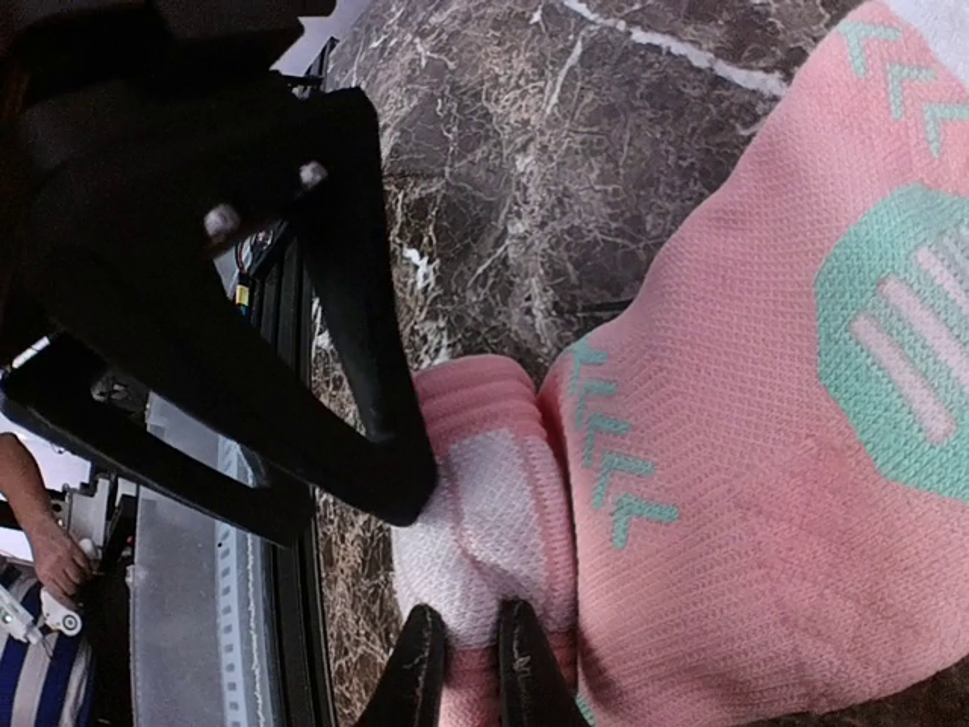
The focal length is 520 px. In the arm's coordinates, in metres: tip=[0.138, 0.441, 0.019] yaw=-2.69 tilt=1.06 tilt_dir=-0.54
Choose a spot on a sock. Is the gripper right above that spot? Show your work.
Sock: at (489, 541)
Going straight down, the gripper lands at: (472, 627)
Error right in the picture ≈ 0.007 m
Error up in the picture ≈ 0.018 m
Picture right, in the arm's axes = (cos(yaw), sin(yaw)) = (cos(-2.69), sin(-2.69)) = (-0.900, -0.436)
Picture up, in the arm's axes = (-sin(yaw), cos(yaw)) = (0.436, -0.900)
Move = error right × picture right + error up × picture up = 0.007 × (-0.900, -0.436) + 0.018 × (0.436, -0.900) = (0.002, -0.019) m
Goal = tip + move = (0.138, 0.441) + (0.002, -0.019) = (0.140, 0.422) m
Distance to move = √(0.002² + (-0.019)²) = 0.019 m
Lined up (within 0.02 m)? 0.019 < 0.02, so yes
